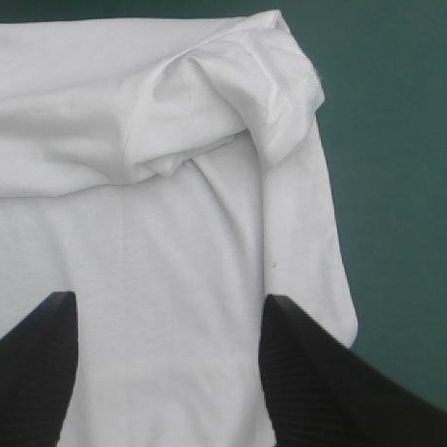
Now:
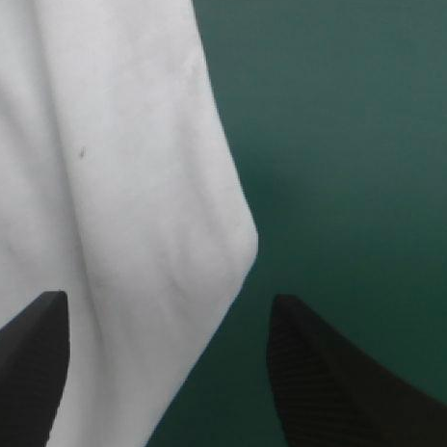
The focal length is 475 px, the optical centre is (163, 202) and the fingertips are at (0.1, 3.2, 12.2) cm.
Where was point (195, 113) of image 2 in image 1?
[330, 257]
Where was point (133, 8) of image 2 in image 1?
[306, 207]
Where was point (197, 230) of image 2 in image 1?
[326, 314]
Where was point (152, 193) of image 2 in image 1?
[304, 291]
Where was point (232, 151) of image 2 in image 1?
[347, 278]
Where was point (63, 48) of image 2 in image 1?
[272, 219]
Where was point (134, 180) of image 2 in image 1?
[296, 283]
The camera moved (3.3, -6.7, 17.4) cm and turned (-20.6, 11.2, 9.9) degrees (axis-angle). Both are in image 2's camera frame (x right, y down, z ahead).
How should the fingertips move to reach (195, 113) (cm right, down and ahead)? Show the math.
Match in image 1: (330, 257)
Lens distortion: small
Without the rotation = (330, 257) rotated by (20.6, -11.2, -9.9) degrees = (226, 64)
Parallax in y = 64 - 113 = -49 px
Pixels from centre = 64 - 202 = -138 px
Depth = (focal length * move down - pixels from centre * move ahead) / parallax = (475 * (-6.7) - (-138) * 17.4) / (-49) = (-3182.5 - (-2401.2)) / (-49) = -781.3 / (-49) = 15.9 cm
Right of the camera = (x - centre x) * depth / focal length = (195 - 163) * 15.9 / 475 = 1.1 cm
Down from the camera = (y - centre y) * depth / focal length = (113 - 202) * 15.9 / 475 = -3.0 cm
From the fingertips = (right, down, depth) - fingertips = (1.1, -3.0, 15.9) - (0.1, 3.2, 12.2) = (1.0, -6.2, 3.7) cm
If I closed now, would that point be between the fingertips? no
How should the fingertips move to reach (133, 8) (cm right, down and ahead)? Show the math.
Match in image 1: (306, 207)
Lens distortion: small
Without the rotation = (306, 207) rotated by (20.6, -11.2, -9.9) degrees = (199, 15)
Parallax in x = 199 - 133 = 66 px
Pixels from centre = 199 - 163 = 36 px
Depth = (focal length * move right - pixels from centre * move ahead) / parallax = (475 * 3.3 - 36 * 17.4) / 66 = (1567.5 - 626.4) / 66 = 941.1 / 66 = 14.3 cm
Right of the camera = (x - centre x) * depth / focal length = (133 - 163) * 14.3 / 475 = -0.9 cm
Down from the camera = (y - centre y) * depth / focal length = (8 - 202) * 14.3 / 475 = -5.8 cm
From the fingertips = (right, down, depth) - fingertips = (-0.9, -5.8, 14.3) - (0.1, 3.2, 12.2) = (-1.0, -9.0, 2.1) cm
If I closed now, would that point be between the fingertips? no
